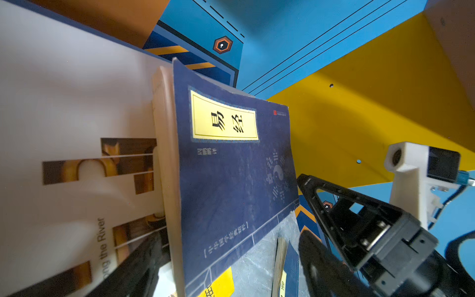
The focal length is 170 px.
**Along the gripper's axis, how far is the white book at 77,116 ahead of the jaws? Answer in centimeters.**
3.5 centimeters

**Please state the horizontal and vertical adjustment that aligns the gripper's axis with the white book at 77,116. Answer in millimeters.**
left by 90 millimeters / up by 58 millimeters

